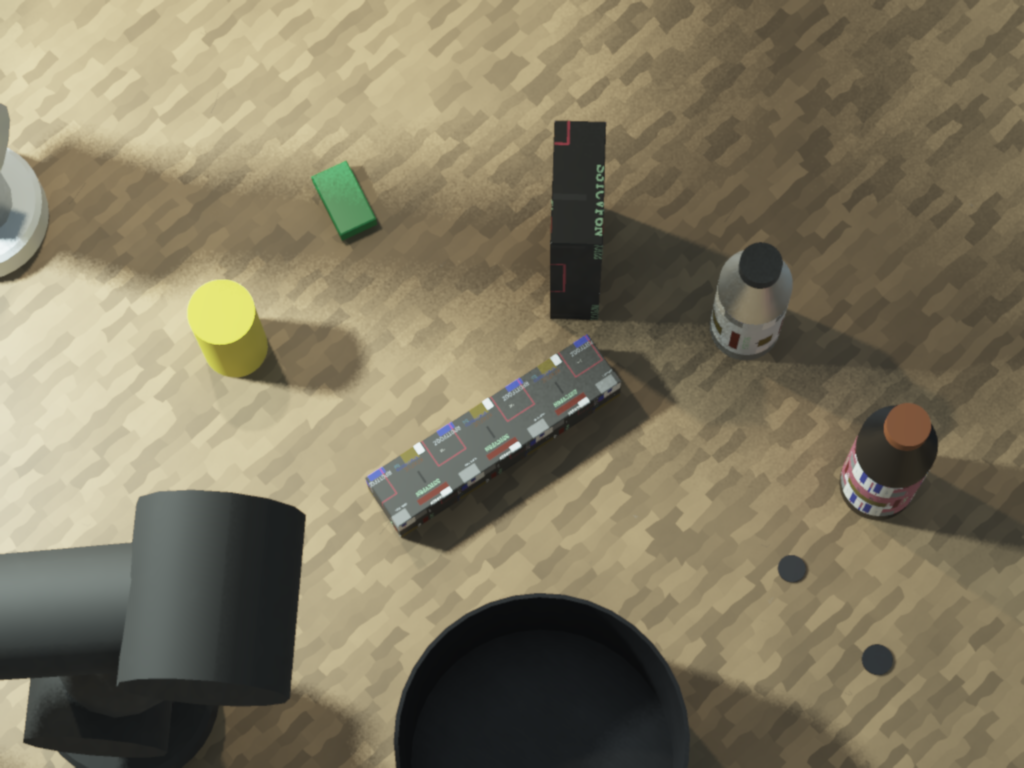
(1) How far away does the coin at x=791, y=568 sit from the point where this was shot, in m?
Solution: 1.8 metres
(2) How far away does the bottle at x=751, y=302 sit from the point where this was shot, in m?
Solution: 1.8 metres
(3) How far away does the cylinder at x=227, y=328 sit from the point where this was shot, in m?
Solution: 1.8 metres
(4) How far away does the box at x=577, y=219 sit from the point where this was shot, in m?
Solution: 1.7 metres
(5) How far away does point x=172, y=546 sit from the point where this was shot, in m?
Solution: 1.4 metres
(6) How far away does point x=1, y=189 sit from the point where this was shot, in m?
Solution: 1.9 metres
